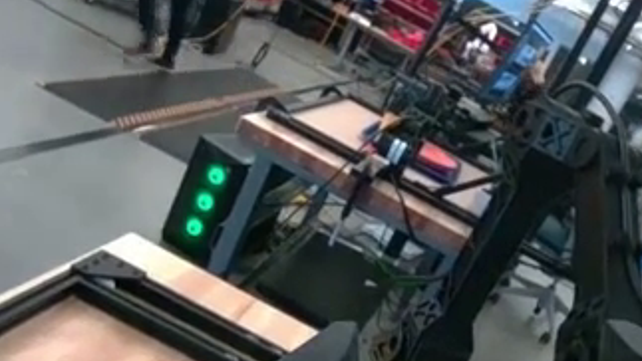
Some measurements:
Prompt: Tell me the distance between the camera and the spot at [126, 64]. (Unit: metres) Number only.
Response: 4.60

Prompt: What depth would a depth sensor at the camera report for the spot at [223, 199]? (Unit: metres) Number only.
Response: 2.50

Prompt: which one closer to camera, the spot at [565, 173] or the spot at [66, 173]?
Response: spot at [565, 173]

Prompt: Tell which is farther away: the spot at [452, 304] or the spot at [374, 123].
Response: spot at [374, 123]

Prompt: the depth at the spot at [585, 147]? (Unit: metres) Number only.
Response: 0.52

